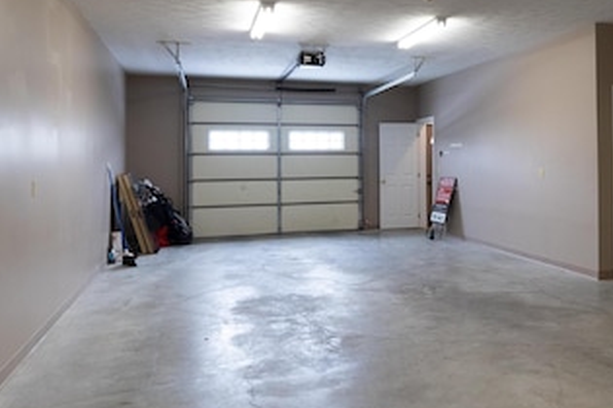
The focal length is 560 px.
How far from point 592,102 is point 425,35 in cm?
199

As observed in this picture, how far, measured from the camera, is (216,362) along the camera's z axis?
380cm

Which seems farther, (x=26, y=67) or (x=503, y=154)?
(x=503, y=154)

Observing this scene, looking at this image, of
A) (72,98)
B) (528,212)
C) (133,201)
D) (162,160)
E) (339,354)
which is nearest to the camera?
(339,354)

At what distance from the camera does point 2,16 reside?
3553 mm

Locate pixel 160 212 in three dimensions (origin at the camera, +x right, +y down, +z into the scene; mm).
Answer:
(-2133, 99, 9276)

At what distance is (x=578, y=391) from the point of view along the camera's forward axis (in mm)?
2885

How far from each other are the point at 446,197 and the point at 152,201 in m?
4.58

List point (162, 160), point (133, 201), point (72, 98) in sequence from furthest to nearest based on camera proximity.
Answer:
point (162, 160) > point (133, 201) > point (72, 98)

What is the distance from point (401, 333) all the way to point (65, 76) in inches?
136

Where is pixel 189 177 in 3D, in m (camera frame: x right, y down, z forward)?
(-1.84, -0.47, 9.94)

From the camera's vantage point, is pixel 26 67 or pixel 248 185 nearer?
pixel 26 67

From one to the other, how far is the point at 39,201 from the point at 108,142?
3311 millimetres

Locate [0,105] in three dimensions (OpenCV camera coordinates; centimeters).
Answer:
(-164, -56, 349)

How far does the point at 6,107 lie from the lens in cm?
359

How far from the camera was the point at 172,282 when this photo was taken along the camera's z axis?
643cm

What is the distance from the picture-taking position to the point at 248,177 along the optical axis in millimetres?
10077

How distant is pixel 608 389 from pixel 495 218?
5065 millimetres

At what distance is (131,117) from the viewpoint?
383 inches

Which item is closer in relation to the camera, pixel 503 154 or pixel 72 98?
pixel 72 98

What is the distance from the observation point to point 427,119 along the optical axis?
995cm

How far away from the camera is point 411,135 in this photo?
34.2 feet

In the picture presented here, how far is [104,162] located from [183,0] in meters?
2.73
